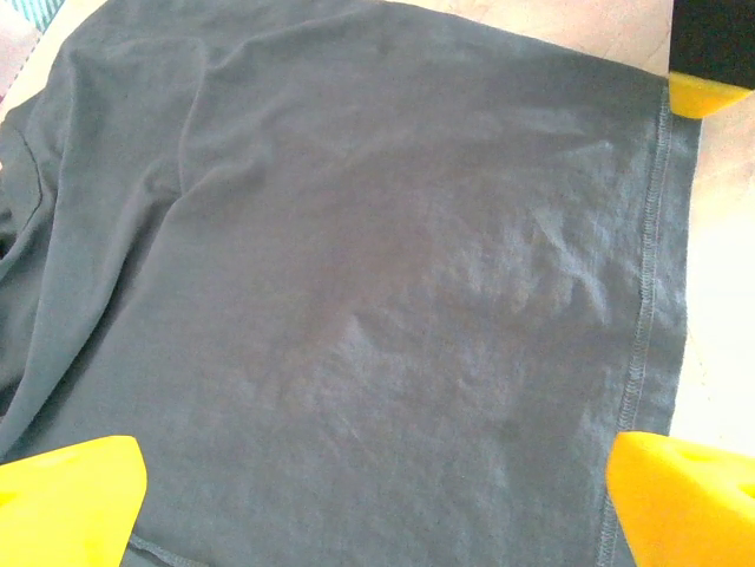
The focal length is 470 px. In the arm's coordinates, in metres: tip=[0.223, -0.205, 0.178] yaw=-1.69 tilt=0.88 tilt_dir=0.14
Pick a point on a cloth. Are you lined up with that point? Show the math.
Cloth: pixel (353, 295)
Where the gripper would land if it went straight down: (466, 467)
Offset right in the image: about -0.059 m
Offset up in the image: about 0.099 m
Image right, in the arm's axes = (cos(yaw), sin(yaw)) = (cos(-1.69), sin(-1.69)) = (-0.119, -0.993)
Image up, in the arm's axes = (-sin(yaw), cos(yaw)) = (0.993, -0.119)
Move = offset right * image right + offset up * image up = -0.059 * (-0.119, -0.993) + 0.099 * (0.993, -0.119) = (0.105, 0.047) m
Goal = tip + move = (0.223, -0.205) + (0.105, 0.047) = (0.328, -0.158) m
Distance to move = sqrt(0.105^2 + 0.047^2) = 0.115 m
Lined up (within 0.02 m)? 0.115 >= 0.02, so no
